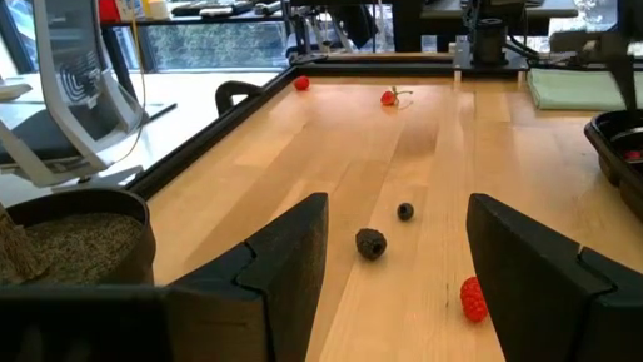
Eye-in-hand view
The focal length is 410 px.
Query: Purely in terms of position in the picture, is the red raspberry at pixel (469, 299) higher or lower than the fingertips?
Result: lower
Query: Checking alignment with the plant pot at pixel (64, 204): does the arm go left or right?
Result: left
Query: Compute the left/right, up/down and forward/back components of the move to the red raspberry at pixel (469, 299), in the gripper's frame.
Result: 63 mm to the right, 145 mm down and 131 mm forward
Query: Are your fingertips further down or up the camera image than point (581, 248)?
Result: up
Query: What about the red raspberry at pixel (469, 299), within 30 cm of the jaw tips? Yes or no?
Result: yes
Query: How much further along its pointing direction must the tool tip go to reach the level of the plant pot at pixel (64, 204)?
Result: about 138 mm
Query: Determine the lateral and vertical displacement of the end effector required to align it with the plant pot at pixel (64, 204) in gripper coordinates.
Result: 209 mm to the left and 75 mm down
